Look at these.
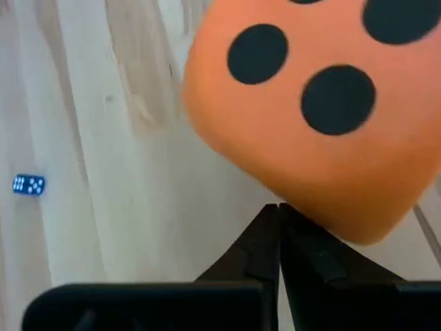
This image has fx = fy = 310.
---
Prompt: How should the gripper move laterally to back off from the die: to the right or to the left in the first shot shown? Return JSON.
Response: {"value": "right"}

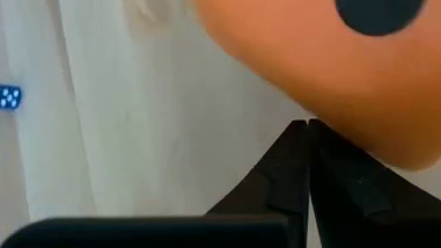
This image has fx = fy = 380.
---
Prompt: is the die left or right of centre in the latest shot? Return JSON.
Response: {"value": "left"}

